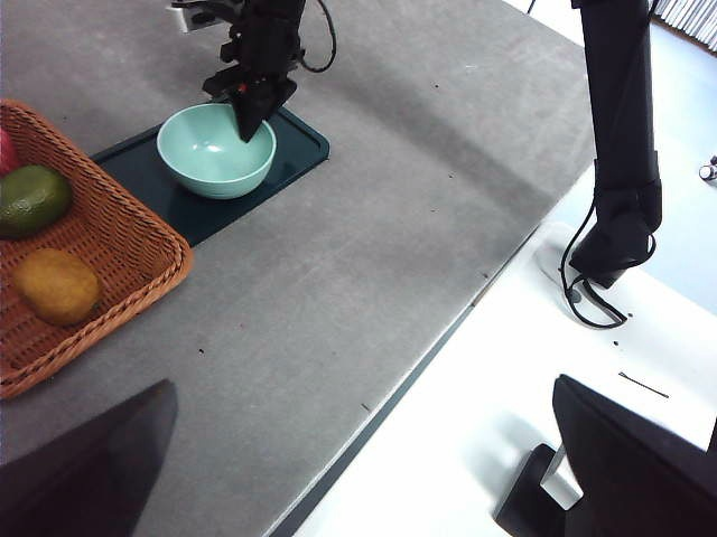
How far apart are the brownish-orange fruit at <59, 285> and the desk at <392, 224> in real space, point to point?
=> Roughly 34.6 cm in a straight line.
Could you check which is nearer to the camera, the brownish-orange fruit at <59, 285> or the bowl at <214, 151>?
=> Should be the brownish-orange fruit.
Next: the wicker basket at <124, 239> or the desk at <392, 224>, which is closer to the camera?
=> The wicker basket is nearer the lens.
Which is closer to the camera if you compare the spot at <438, 295> and the spot at <536, 495>?
=> The spot at <536, 495> is the nearer one.
